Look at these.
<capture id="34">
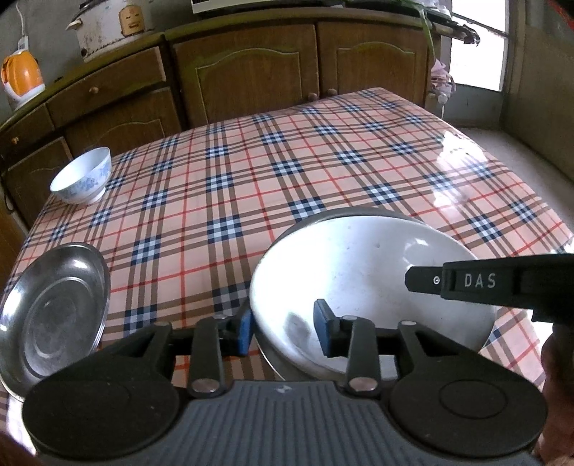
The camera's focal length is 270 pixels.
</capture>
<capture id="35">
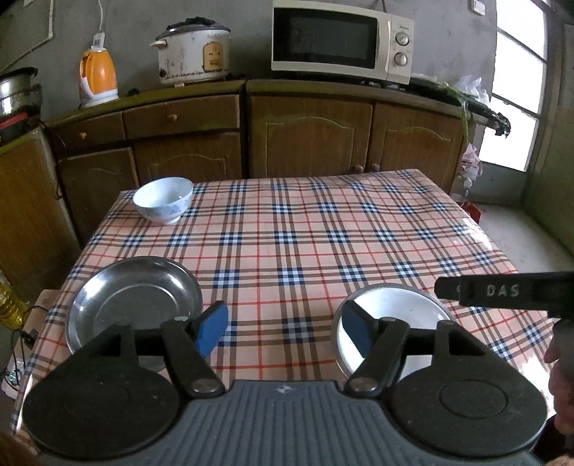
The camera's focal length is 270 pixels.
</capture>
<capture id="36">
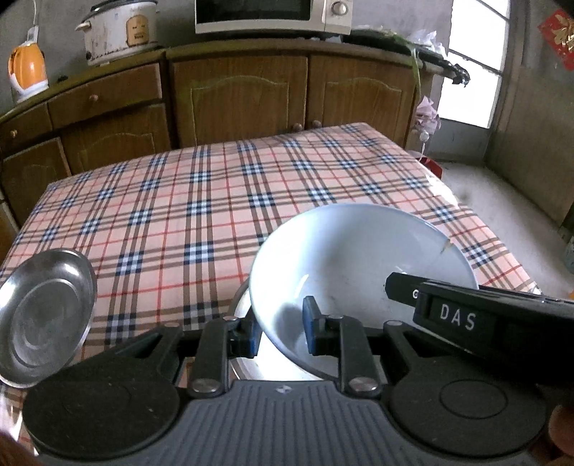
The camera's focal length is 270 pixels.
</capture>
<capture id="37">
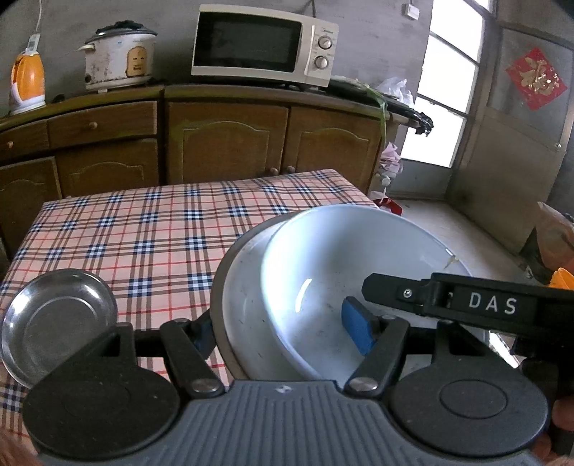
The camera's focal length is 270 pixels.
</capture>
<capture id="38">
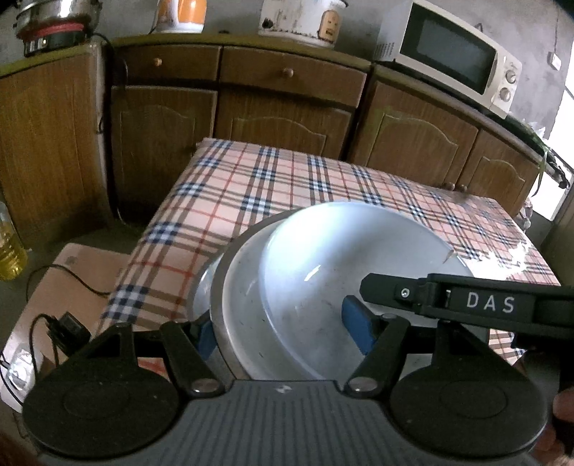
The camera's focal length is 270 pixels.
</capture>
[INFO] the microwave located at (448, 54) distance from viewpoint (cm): 53.6
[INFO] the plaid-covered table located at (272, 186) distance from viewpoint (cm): 42.1
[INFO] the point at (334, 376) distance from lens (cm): 13.0
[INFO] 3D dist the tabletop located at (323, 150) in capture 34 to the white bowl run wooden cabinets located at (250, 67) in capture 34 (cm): 37.9
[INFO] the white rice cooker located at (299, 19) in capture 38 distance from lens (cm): 58.1
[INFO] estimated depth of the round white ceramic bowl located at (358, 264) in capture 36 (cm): 18.2
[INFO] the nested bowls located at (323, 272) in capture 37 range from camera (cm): 16.0
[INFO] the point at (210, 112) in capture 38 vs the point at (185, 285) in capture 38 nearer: point at (185, 285) in capture 38
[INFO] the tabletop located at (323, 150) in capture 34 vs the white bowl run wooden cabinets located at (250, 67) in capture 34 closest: tabletop
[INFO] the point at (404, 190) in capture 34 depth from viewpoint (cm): 32.0
